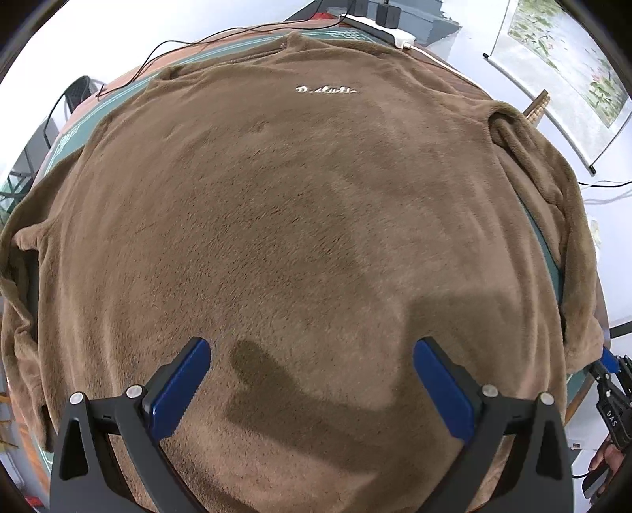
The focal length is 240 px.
Camera distance of the spot at (358,237)? A rough figure will do. Write numbers in words.
Answer: Six inches.
The spot at (276,136) from the sweater near (296,197), distance? A rough figure will do. Write numbers in words.
Answer: Three inches.
I want to know how far the spot at (374,252) is from the camera. A rough figure will do. Write numbers in words.
Answer: Six inches.
How far away does the sweater near (296,197) sit from the point where this was shot? A rough figure will do. Write numbers in words.
Answer: Seven inches.
Which is at less depth: the spot at (132,234) or the spot at (276,136)?
Answer: The spot at (132,234).
Could you tell me how far apart the spot at (282,120) and the spot at (374,252) really are? A rough figure will do. Write numbers in words.
Answer: Six inches.
Identify the one closer to the camera: the spot at (292,189) or the spot at (282,120).
Answer: The spot at (292,189).
